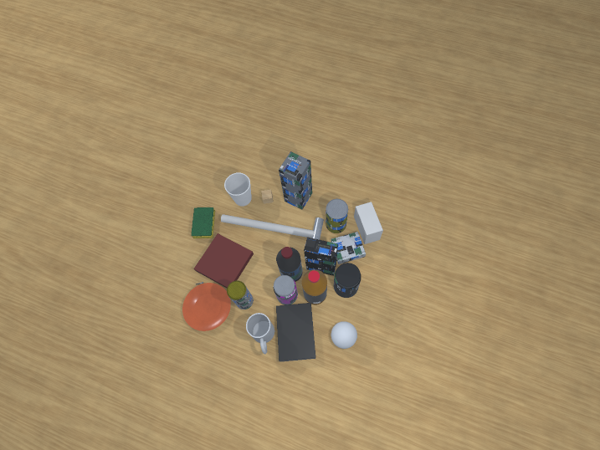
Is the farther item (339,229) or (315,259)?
(339,229)

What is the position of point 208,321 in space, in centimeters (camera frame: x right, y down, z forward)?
(-26.7, 28.3, 123.1)

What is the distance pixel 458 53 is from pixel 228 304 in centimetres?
127.6

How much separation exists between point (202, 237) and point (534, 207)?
1071mm

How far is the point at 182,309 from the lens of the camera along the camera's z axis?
1240 millimetres

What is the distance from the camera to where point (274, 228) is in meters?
1.318

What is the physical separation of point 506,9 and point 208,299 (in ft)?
5.362

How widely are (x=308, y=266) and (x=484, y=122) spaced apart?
828 millimetres

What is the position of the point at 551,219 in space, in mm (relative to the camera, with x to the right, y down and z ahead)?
(801, -17, 1306)

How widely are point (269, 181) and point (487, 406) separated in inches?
36.41

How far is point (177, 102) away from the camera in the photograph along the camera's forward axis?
5.143 feet

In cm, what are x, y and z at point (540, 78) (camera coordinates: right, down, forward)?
(90.0, -55.0, 153.0)

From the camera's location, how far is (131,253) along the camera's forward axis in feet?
4.379

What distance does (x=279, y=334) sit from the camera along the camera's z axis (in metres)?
1.185

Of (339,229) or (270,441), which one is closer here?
(270,441)

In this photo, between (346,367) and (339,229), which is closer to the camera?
(346,367)

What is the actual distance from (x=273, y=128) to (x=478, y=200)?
746 mm

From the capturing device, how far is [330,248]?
3.666 feet

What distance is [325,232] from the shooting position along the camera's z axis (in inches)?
52.31

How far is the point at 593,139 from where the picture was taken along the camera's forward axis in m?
1.415

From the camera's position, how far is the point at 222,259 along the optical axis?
50.58 inches
